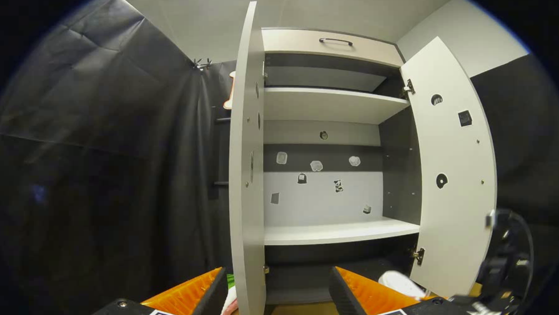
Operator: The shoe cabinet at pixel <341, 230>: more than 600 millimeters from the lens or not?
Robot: no
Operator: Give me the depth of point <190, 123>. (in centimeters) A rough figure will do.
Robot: about 89 centimeters
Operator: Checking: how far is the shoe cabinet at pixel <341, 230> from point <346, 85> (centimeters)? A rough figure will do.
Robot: about 61 centimeters
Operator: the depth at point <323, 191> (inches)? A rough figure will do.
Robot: about 28 inches
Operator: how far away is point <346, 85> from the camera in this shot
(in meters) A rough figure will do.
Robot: about 0.73 meters
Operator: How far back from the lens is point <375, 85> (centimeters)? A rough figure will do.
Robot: about 69 centimeters
